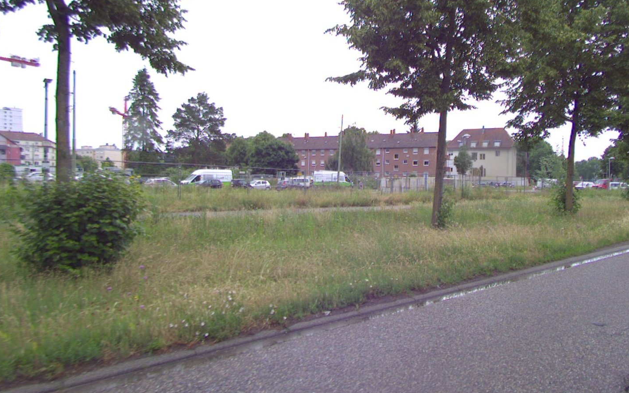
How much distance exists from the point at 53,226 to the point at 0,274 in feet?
2.91

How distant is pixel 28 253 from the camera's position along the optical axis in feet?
21.9

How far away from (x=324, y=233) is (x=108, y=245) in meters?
4.97

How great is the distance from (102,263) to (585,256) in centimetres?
942

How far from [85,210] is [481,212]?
14.7 meters

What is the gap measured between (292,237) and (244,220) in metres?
1.93

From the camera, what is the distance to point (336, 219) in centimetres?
1476

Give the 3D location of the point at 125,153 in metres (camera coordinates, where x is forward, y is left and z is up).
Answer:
(73.53, 31.12, 6.85)

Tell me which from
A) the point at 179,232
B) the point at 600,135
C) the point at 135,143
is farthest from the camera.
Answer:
the point at 135,143

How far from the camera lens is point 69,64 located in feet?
24.1

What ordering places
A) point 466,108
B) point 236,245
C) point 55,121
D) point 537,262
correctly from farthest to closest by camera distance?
point 466,108, point 236,245, point 537,262, point 55,121

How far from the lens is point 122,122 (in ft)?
243

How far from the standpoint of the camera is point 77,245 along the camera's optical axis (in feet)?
22.1

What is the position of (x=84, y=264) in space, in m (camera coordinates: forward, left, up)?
(6.82, 3.49, -0.99)

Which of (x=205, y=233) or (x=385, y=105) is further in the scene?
(x=385, y=105)

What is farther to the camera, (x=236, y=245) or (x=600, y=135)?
(x=600, y=135)

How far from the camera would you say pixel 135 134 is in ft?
238

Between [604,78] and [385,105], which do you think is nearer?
[385,105]

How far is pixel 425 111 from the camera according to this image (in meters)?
14.9

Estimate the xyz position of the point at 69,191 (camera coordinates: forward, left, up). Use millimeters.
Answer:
(7292, 3975, 90)

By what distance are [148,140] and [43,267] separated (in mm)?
73445

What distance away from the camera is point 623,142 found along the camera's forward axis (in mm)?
23770

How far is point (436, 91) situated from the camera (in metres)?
12.1
